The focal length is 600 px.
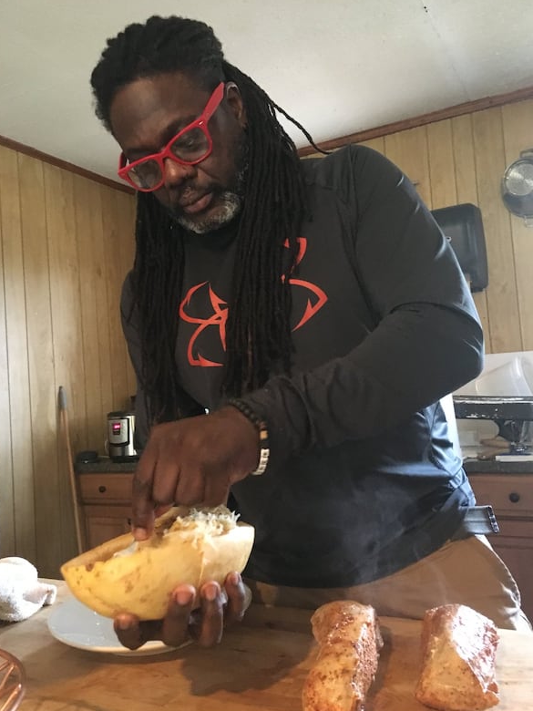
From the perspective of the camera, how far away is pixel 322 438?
2.30ft

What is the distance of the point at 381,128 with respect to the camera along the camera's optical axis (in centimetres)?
263

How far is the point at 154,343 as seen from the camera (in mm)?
1141

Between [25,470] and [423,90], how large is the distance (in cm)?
220

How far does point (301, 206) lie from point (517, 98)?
1822 millimetres

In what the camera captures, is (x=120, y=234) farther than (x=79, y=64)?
Yes

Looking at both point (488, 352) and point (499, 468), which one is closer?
point (499, 468)

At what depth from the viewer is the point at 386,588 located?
92 cm

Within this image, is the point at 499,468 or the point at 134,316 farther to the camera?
the point at 499,468

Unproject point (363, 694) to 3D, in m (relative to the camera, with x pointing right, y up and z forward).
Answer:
(0.10, -0.34, 0.60)

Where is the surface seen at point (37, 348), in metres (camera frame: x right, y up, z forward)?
(-0.98, 0.03, 2.58)

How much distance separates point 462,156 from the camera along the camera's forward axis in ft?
8.26

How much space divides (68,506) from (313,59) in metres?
2.07

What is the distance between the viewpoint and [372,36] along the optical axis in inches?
76.7

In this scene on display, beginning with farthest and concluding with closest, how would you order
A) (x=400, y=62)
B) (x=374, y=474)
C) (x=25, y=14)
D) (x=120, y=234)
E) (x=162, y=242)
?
(x=120, y=234), (x=400, y=62), (x=25, y=14), (x=162, y=242), (x=374, y=474)

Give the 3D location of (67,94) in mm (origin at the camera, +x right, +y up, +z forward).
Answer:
(-717, 943, 2168)

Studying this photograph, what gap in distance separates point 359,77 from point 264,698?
6.93ft

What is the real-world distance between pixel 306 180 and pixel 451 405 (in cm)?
92

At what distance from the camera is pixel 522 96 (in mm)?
2369

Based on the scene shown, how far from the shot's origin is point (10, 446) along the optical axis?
2424 millimetres

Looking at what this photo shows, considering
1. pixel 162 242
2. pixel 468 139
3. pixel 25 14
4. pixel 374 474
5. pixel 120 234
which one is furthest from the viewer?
pixel 120 234

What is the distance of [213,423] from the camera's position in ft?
2.14

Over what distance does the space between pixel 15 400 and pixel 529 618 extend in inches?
80.5
